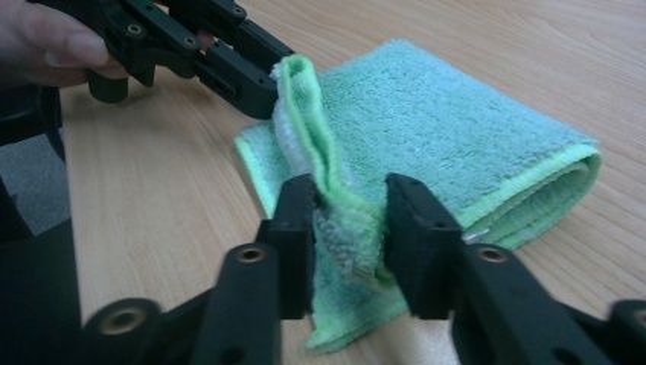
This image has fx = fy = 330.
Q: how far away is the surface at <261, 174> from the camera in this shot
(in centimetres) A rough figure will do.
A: 17 cm
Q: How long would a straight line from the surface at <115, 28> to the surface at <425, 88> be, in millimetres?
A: 149 mm
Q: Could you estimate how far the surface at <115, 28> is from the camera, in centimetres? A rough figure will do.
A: 15 cm
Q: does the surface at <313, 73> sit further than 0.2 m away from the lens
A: No
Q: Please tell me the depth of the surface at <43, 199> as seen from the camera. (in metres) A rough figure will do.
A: 1.15 m
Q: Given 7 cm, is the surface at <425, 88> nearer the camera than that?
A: No
